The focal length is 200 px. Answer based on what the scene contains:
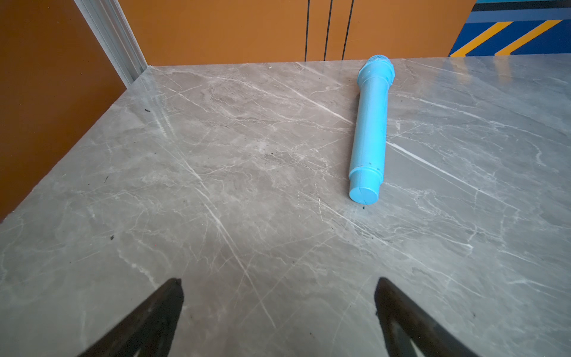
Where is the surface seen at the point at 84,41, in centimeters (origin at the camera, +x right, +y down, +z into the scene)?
(-30.1, -19.4, 31.1)

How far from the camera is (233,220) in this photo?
0.618ft

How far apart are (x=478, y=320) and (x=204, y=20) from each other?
1.602ft

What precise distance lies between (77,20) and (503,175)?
0.587m

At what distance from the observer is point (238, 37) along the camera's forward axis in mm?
372

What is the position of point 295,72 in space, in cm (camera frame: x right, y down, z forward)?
(3.2, -17.8, 37.1)

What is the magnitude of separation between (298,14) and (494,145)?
33.5 cm

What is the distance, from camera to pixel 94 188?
0.218 meters

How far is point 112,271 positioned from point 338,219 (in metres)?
0.195

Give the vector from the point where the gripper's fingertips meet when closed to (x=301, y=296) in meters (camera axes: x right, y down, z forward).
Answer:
(0.018, 0.033, 0.054)

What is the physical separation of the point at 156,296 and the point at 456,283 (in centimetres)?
19.6

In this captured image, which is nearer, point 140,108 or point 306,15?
point 140,108

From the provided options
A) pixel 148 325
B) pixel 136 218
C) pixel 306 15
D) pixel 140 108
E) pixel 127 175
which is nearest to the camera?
pixel 148 325

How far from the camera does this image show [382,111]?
0.757 feet

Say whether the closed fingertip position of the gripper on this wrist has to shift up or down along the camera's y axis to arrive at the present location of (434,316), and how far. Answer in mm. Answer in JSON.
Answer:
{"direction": "down", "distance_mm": 40}

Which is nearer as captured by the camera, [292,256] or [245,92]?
[292,256]

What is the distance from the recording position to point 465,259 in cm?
15.9

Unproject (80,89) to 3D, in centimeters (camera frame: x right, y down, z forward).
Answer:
(-30.0, -12.1, 30.4)

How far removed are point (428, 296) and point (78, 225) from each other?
1.000 feet

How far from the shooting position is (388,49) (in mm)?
383

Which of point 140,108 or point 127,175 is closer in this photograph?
point 127,175

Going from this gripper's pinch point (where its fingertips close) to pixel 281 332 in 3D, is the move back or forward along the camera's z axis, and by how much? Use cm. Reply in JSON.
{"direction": "forward", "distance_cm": 4.1}

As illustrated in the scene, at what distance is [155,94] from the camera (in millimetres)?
340

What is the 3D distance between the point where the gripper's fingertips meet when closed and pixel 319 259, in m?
0.079

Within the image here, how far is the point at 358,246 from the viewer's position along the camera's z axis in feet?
0.555

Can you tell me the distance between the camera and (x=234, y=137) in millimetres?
263

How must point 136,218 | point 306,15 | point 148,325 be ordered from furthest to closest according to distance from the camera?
point 306,15
point 136,218
point 148,325
